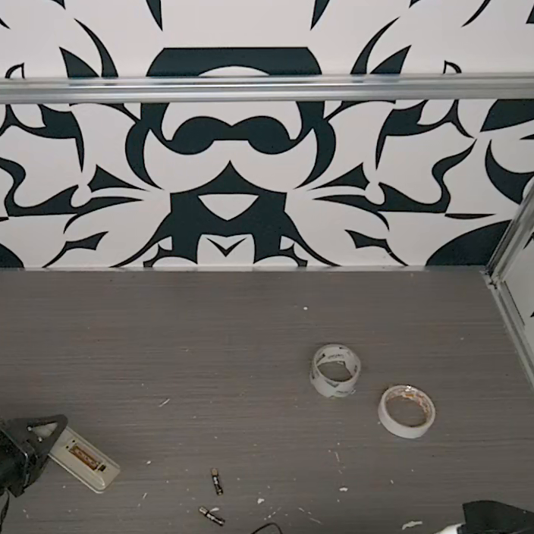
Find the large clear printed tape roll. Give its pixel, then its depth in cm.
(335, 369), 107.0 cm
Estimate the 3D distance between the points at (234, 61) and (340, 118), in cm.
21.5
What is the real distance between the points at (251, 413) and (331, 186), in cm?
46.8
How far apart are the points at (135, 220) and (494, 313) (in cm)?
77.4
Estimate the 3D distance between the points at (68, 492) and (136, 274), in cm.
56.8
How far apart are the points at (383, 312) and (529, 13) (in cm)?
56.9
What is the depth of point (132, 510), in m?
0.904
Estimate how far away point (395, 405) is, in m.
1.018
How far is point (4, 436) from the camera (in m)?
0.722
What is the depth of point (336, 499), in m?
0.916
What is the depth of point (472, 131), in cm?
103.4
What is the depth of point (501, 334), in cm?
115.2
